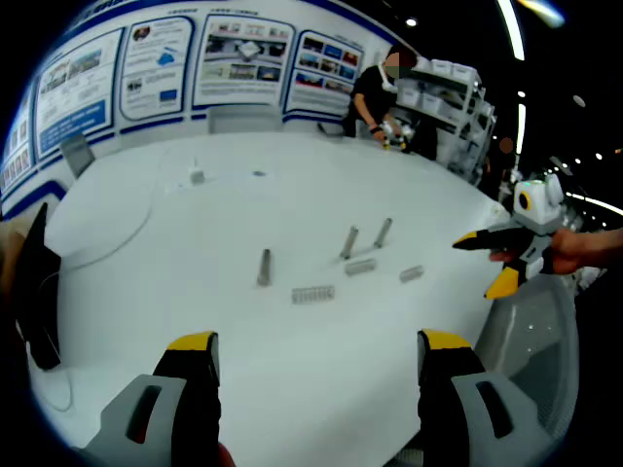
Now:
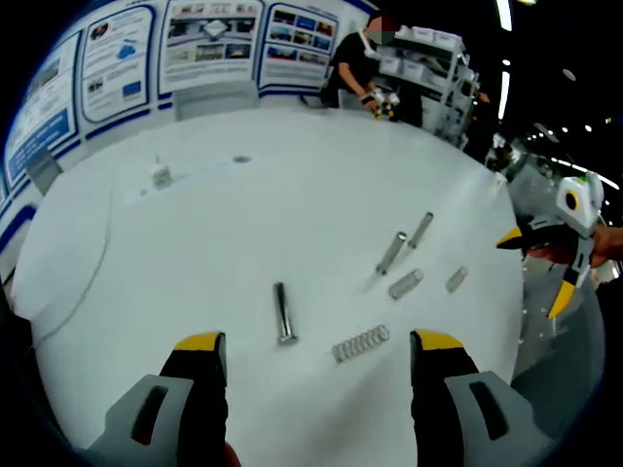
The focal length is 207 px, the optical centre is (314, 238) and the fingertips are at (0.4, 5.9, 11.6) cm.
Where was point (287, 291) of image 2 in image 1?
[272, 256]
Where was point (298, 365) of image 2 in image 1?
[267, 298]
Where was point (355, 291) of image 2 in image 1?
[319, 265]
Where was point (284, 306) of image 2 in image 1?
[267, 263]
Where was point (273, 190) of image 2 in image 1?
[280, 197]
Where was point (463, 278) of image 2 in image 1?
[419, 275]
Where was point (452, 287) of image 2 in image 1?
[404, 278]
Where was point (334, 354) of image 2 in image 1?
[293, 296]
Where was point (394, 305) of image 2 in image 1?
[348, 279]
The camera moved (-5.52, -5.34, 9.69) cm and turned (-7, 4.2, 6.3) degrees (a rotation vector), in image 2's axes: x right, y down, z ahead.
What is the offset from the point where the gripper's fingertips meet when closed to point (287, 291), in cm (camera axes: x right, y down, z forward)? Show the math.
Match in image 1: (272, 256)
Lens distortion: small
With the camera's turn undone = (272, 256) rotated by (7, -4.2, -6.3) degrees = (257, 236)
Parallax in y = 236 − 291 = -55 px
Pixels from centre = 236 − 238 = -2 px
Depth = (focal length × move down − pixels from centre × move ahead) ÷ parallax = (207 × (-5.34) − (-2) × 9.69) ÷ (-55) = (-1105.38 − (-19.38)) ÷ (-55) = -1086 ÷ (-55) = 19.7 cm
Right of the camera ≈ -2.7 cm
Down from the camera ≈ 5.2 cm
From the fingertips = (right, down, depth) − fingertips = (-2.7, 5.2, 19.7) − (0.4, 5.9, 11.6) = (-3.1, -0.7, 8.1) cm
If I closed now, would that point be between the fingertips? no
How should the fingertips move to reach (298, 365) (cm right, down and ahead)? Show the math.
Match in image 1: (267, 298)
Lens distortion: too large to triangulate
Depth ≈ 14.6 cm
Right of the camera ≈ -1.4 cm
Down from the camera ≈ 10.4 cm
From the fingertips = (right, down, depth) − fingertips = (-1.4, 10.4, 14.6) − (0.4, 5.9, 11.6) = (-1.8, 4.5, 3.0) cm
If I closed now, would that point be between the fingertips? no
